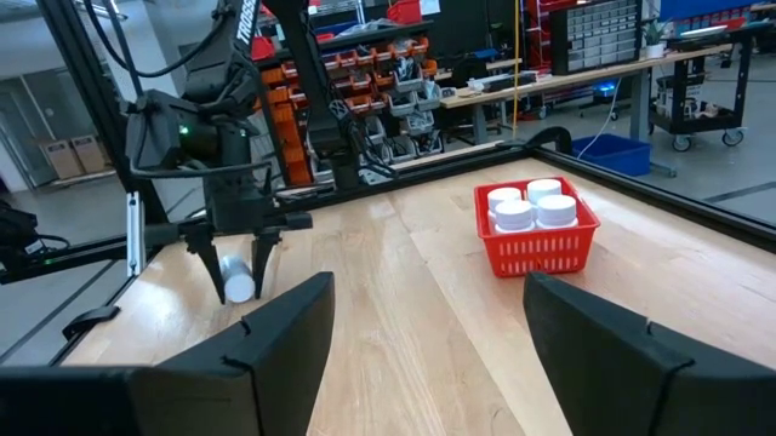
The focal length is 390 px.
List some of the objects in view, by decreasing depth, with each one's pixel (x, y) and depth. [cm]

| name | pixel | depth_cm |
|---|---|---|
| cardboard box | [91, 154] | 470.4 |
| cardboard box | [63, 159] | 466.4 |
| blue plastic bin | [623, 155] | 258.1 |
| potted plant | [654, 32] | 251.8 |
| orange storage bin | [431, 67] | 225.6 |
| orange storage bin | [381, 79] | 220.6 |
| orange storage bin | [420, 46] | 218.1 |
| red plastic basket | [555, 251] | 38.9 |
| wooden workbench | [427, 339] | 34.9 |

